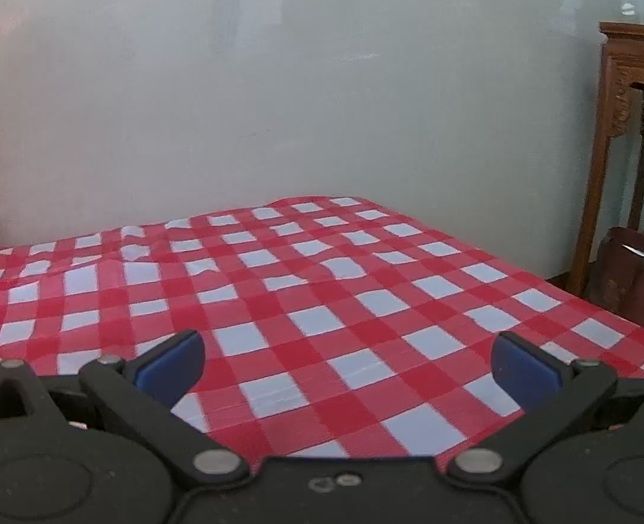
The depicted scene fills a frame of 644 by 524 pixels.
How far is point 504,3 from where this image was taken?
24.47 inches

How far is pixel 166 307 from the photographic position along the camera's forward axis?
31.8 cm

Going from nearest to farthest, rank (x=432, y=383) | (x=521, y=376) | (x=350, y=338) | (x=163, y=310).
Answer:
(x=521, y=376) < (x=432, y=383) < (x=350, y=338) < (x=163, y=310)

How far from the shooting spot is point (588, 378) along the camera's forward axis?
7.6cm

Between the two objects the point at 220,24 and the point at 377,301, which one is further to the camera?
the point at 220,24

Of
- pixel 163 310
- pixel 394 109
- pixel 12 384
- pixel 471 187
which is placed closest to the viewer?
pixel 12 384

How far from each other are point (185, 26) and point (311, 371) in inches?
16.32

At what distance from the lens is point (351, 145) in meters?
0.595

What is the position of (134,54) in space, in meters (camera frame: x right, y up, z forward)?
(-0.217, 0.231, 0.433)

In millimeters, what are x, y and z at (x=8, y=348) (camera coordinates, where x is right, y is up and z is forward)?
(-221, -65, 251)

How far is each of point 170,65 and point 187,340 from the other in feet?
1.436

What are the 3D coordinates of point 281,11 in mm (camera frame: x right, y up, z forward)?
(-54, 309, 487)

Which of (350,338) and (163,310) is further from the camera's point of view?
(163,310)

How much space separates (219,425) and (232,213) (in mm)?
354

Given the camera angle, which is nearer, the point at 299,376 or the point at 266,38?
the point at 299,376

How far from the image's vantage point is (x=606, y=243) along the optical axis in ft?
2.379

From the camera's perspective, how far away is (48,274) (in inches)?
14.06

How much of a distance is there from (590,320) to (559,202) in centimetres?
66.5

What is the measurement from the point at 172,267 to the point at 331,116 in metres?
0.309

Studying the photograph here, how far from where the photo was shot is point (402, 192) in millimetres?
659

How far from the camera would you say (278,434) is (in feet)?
0.681

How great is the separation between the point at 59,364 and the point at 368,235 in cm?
32.2

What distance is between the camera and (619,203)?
3.156 feet
